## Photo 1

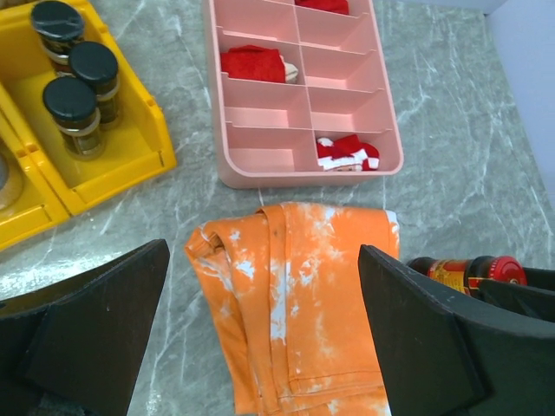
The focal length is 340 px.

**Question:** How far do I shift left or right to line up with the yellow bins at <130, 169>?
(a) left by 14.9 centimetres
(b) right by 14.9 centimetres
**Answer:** (a)

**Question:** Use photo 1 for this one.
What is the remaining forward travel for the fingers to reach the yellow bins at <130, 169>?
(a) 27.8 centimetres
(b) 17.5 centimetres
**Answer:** (b)

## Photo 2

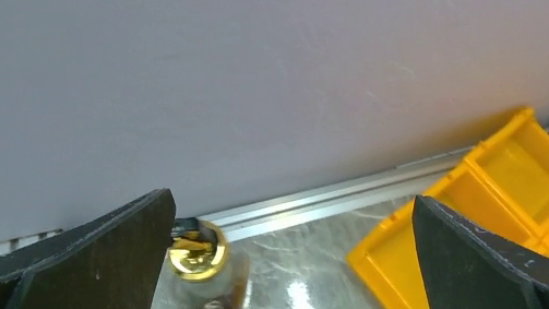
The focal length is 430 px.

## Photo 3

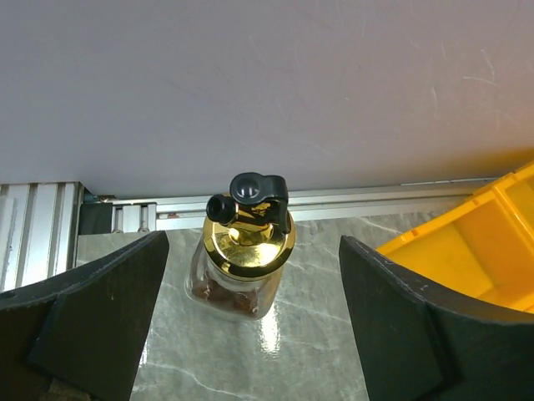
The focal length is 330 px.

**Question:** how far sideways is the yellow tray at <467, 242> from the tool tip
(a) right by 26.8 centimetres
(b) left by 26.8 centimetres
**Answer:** (a)

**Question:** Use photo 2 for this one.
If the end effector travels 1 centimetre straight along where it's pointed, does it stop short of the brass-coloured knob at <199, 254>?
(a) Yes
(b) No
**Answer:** (a)

